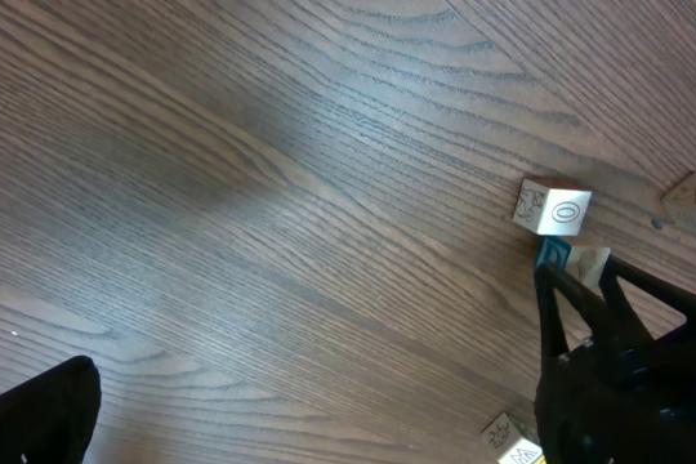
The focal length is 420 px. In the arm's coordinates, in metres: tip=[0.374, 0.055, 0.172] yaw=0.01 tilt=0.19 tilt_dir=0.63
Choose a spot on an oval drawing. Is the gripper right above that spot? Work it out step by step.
Oval drawing: pixel (565, 212)
Going straight down, the gripper lands at: (266, 189)
Gap right in the picture ≈ 0.186 m
Gap up in the picture ≈ -0.012 m
Picture right, in the arm's axes = (cos(yaw), sin(yaw)) = (cos(0.01), sin(0.01)) = (1.000, 0.010)
Picture up, in the arm's axes = (-sin(yaw), cos(yaw)) = (-0.010, 1.000)
Move = gap right × picture right + gap up × picture up = 0.186 × (1.000, 0.010) + (-0.012) × (-0.010, 1.000) = (0.186, -0.010) m
Target = tip + move = (0.374, 0.055) + (0.186, -0.010) = (0.560, 0.045) m
Length of the move = √(0.186² + (-0.010)²) = 0.186 m
Lined up (within 0.02 m)? 0.186 ≥ 0.02, so no
